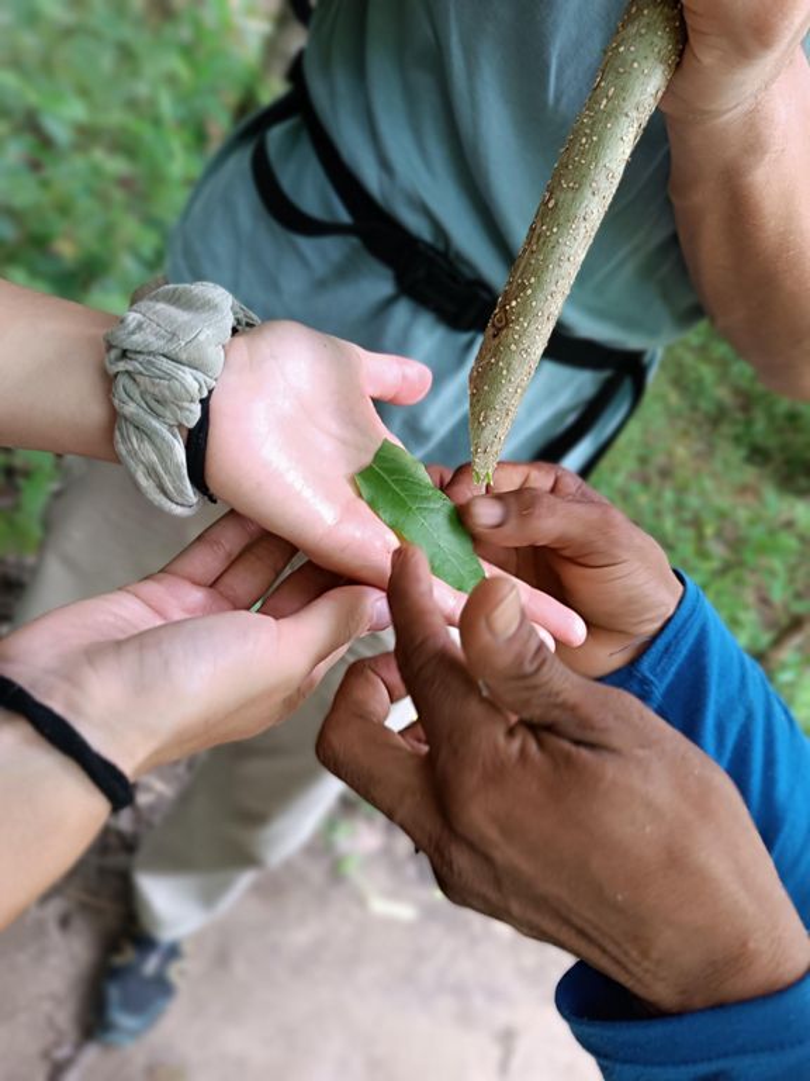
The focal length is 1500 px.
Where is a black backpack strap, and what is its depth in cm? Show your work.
Position in the image: (429, 266)
Edges: (249, 125), (626, 421)
Size in pixels = sqrt((626 - 249)^2 + (421 - 125)^2) = 479 px
Actual size: about 30.7 cm
Depth = focal length * actual size / size in pixels = 1500 * 30.7 / 479 = 96.1 cm
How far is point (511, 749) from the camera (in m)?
0.714
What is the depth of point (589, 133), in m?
0.742
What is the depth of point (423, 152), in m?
0.928
